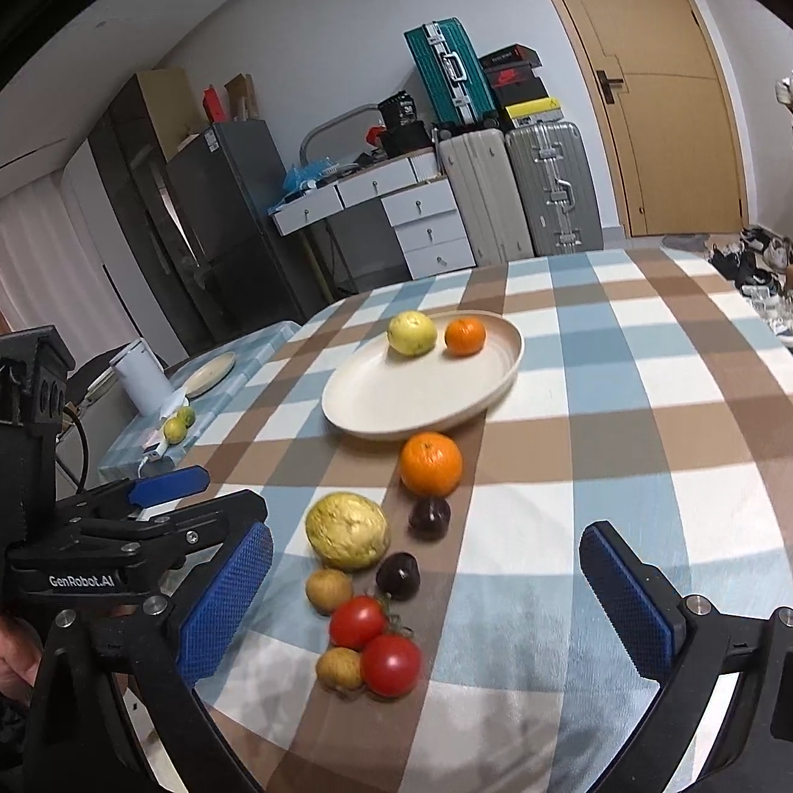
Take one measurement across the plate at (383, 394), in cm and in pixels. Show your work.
True span: about 20.4 cm
Opposite edges: (324, 412), (523, 343)
Apparent span = sqrt((523 - 324)^2 + (412 - 343)^2) = 211 px
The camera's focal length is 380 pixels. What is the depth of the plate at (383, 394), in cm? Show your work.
Depth = focal length * true span / apparent span = 380 * 20.4 / 211 = 36.7 cm
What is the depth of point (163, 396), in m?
1.029
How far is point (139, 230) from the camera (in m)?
2.007
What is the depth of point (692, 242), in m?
1.688
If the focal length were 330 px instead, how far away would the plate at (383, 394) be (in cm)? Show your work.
Depth = focal length * true span / apparent span = 330 * 20.4 / 211 = 31.9 cm
